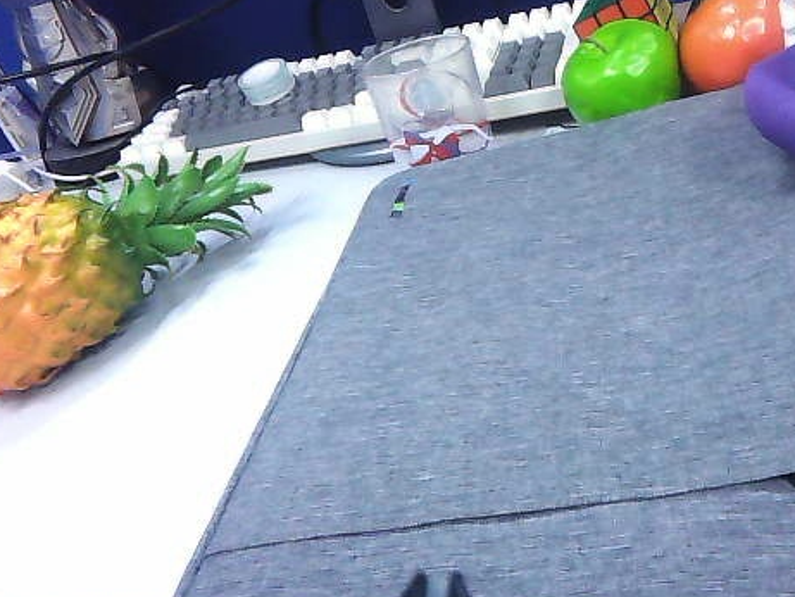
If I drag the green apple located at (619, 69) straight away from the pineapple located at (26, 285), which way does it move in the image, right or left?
right
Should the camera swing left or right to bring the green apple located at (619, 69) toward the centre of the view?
right
